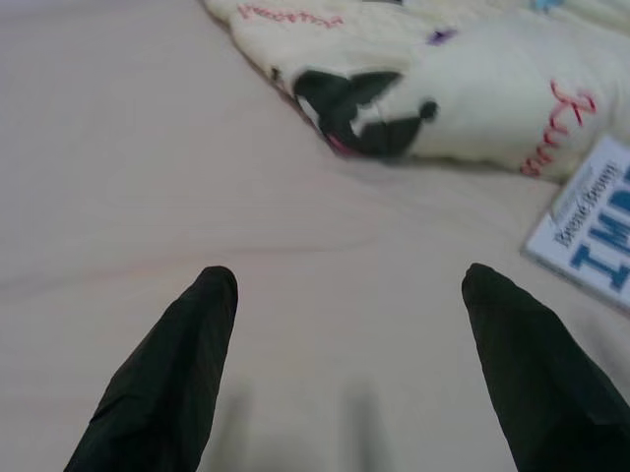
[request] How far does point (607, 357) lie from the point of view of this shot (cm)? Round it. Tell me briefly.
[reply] Roughly 26 cm from the viewpoint.
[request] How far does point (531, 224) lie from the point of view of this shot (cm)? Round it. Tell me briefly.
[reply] Roughly 34 cm from the viewpoint.
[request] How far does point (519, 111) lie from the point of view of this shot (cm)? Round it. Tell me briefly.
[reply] Roughly 33 cm from the viewpoint.
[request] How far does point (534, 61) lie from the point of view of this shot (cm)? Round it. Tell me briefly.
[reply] Roughly 35 cm from the viewpoint.
